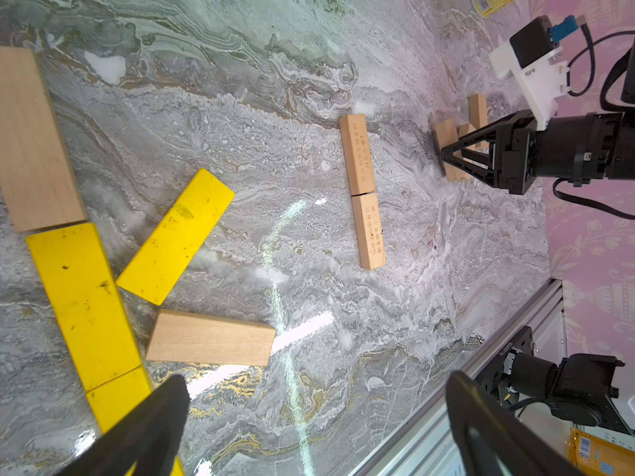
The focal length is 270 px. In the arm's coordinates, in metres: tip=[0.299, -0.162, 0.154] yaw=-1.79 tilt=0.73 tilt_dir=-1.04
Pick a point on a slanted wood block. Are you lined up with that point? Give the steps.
Slanted wood block: pixel (210, 337)
Where the gripper would land if lowered straight down: (220, 302)
Offset right in the image: about -0.011 m
Offset up in the image: about -0.020 m
Image right, in the arm's axes = (cos(yaw), sin(yaw)) = (cos(-1.79), sin(-1.79)) = (-0.217, -0.976)
Image up, in the arm's axes = (-sin(yaw), cos(yaw)) = (0.976, -0.217)
Move = offset right * image right + offset up * image up = -0.011 * (-0.217, -0.976) + (-0.020) * (0.976, -0.217) = (-0.017, 0.015) m
Goal = tip + move = (0.299, -0.162) + (-0.017, 0.015) = (0.282, -0.147) m
Distance to move = sqrt((-0.017)^2 + 0.015^2) = 0.023 m
Lined up (within 0.02 m)? 0.023 >= 0.02, so no
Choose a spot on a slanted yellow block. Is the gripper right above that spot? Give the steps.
Slanted yellow block: pixel (177, 235)
Where the gripper would land if lowered straight down: (220, 302)
Offset right in the image: about -0.032 m
Offset up in the image: about 0.050 m
Image right, in the arm's axes = (cos(yaw), sin(yaw)) = (cos(-1.79), sin(-1.79)) = (-0.217, -0.976)
Image up, in the arm's axes = (-sin(yaw), cos(yaw)) = (0.976, -0.217)
Move = offset right * image right + offset up * image up = -0.032 * (-0.217, -0.976) + 0.050 * (0.976, -0.217) = (0.056, 0.020) m
Goal = tip + move = (0.299, -0.162) + (0.056, 0.020) = (0.355, -0.142) m
Distance to move = sqrt(0.056^2 + 0.020^2) = 0.059 m
Lined up (within 0.02 m)? 0.059 >= 0.02, so no
